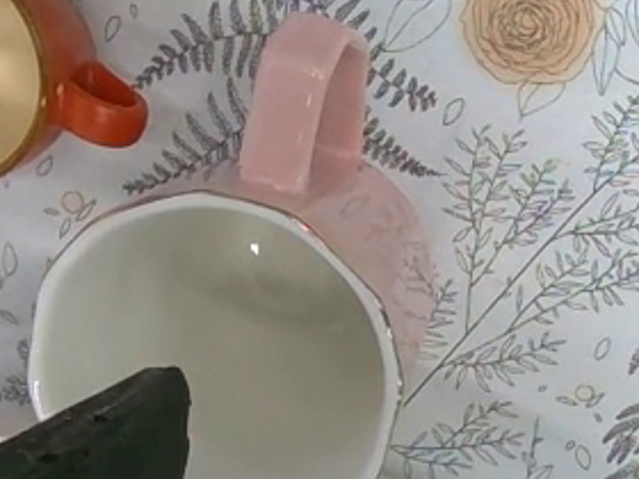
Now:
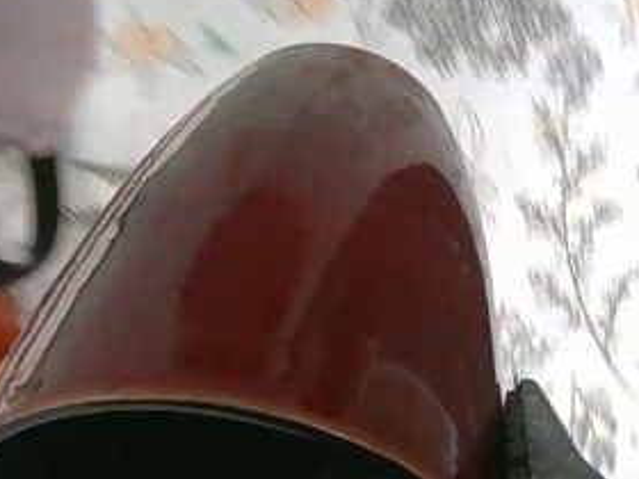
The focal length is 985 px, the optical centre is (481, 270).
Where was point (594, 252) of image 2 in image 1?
out of view
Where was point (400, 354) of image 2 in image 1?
moved
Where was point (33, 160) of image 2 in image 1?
out of view
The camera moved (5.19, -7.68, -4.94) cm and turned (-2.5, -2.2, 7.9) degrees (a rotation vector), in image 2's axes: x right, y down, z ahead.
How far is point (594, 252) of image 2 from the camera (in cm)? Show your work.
Same point in image 1: out of view, so can't triangulate
Depth by eye ≈ 33.3 cm
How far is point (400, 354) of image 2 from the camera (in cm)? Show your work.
Same point in image 1: it moved, so can't triangulate
Depth by eye ≈ 11.0 cm
